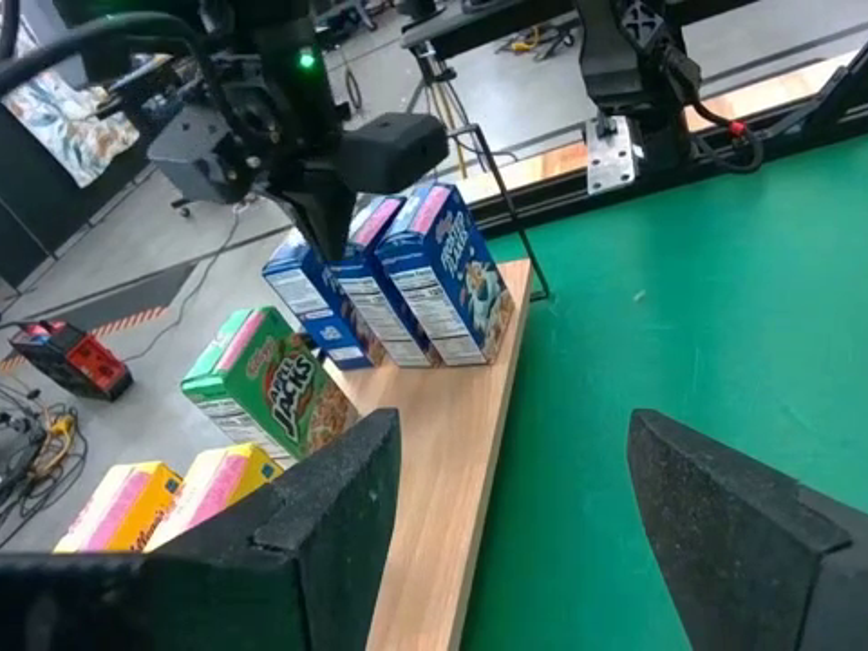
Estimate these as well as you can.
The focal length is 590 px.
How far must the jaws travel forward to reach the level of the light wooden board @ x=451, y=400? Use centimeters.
30.3 centimetres
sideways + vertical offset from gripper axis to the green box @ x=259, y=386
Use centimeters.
Left by 14.6 centimetres; down by 11.2 centimetres
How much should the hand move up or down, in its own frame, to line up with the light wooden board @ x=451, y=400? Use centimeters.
Down by 14.6 centimetres
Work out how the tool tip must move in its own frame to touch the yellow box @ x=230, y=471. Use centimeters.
Left by 12.6 centimetres; down by 10.8 centimetres; forward by 15.1 centimetres
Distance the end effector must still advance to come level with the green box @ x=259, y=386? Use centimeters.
25.6 centimetres
